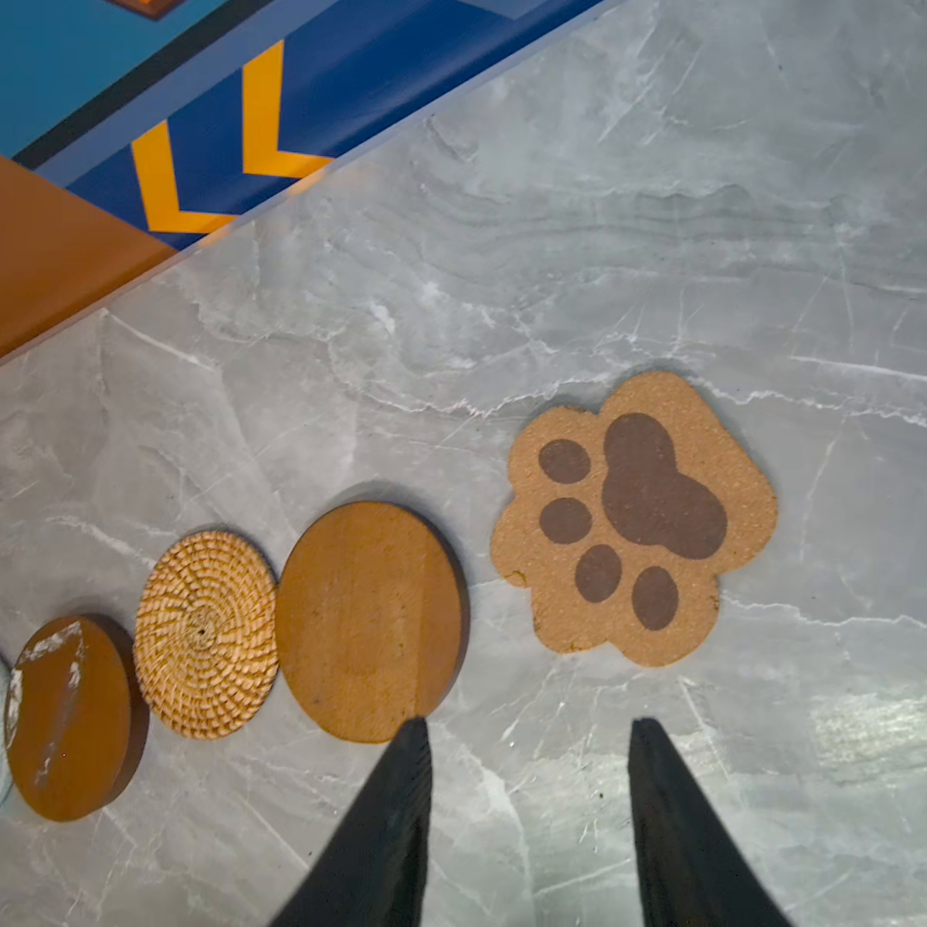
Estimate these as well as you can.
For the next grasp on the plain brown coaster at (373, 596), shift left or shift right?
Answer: Left.
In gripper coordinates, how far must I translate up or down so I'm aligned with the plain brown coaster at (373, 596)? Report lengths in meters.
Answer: Down 0.089 meters.
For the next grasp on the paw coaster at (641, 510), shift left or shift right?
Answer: Right.
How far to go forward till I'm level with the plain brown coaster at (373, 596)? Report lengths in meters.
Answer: 0.141 meters.
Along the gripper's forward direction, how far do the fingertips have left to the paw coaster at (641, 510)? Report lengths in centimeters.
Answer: 13.5 centimeters.
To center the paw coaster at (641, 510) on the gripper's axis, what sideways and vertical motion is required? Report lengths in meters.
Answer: Right 0.043 meters and down 0.037 meters.
